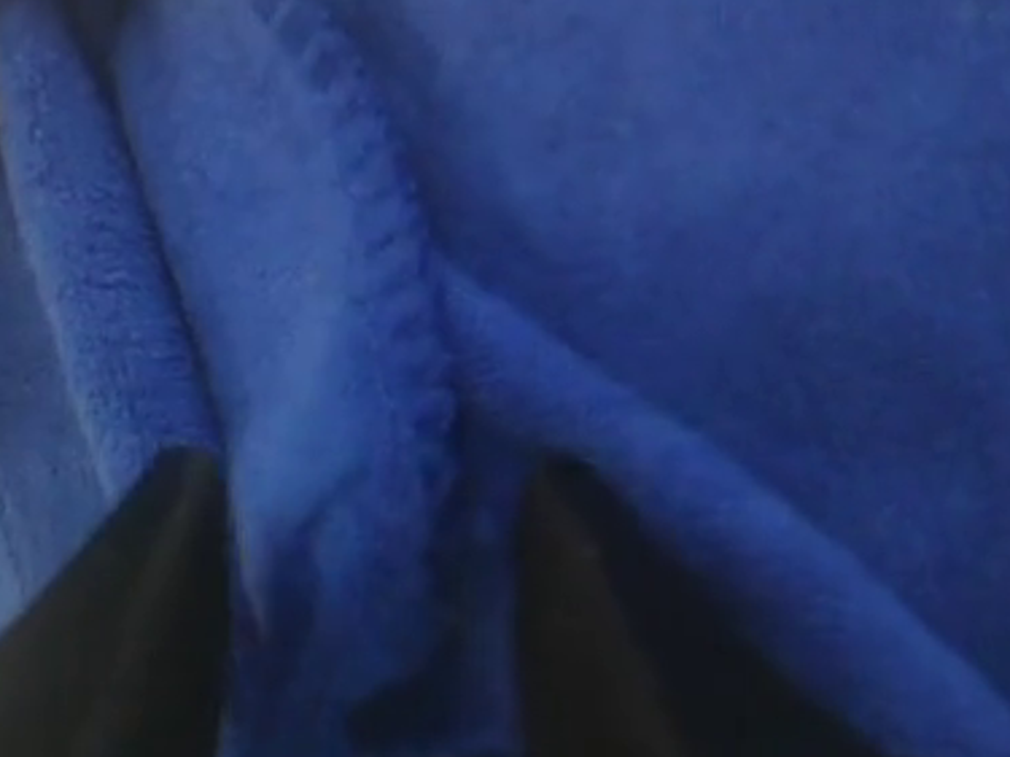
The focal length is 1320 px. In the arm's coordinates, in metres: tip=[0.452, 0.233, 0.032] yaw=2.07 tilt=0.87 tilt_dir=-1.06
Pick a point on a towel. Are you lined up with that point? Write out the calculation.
Towel: at (677, 74)
Where the gripper would land if lowered straight down: (380, 553)
Error right in the picture ≈ 0.011 m
Error up in the picture ≈ 0.044 m
Picture right, in the arm's axes = (cos(yaw), sin(yaw)) = (cos(2.07), sin(2.07)) = (-0.479, 0.878)
Picture up, in the arm's axes = (-sin(yaw), cos(yaw)) = (-0.878, -0.479)
Move = error right × picture right + error up × picture up = 0.011 × (-0.479, 0.878) + 0.044 × (-0.878, -0.479) = (-0.044, -0.011) m
Goal = tip + move = (0.452, 0.233) + (-0.044, -0.011) = (0.408, 0.222) m
Distance to move = √((-0.044)² + (-0.011)²) = 0.045 m
Lined up (within 0.02 m)? 0.045 ≥ 0.02, so no
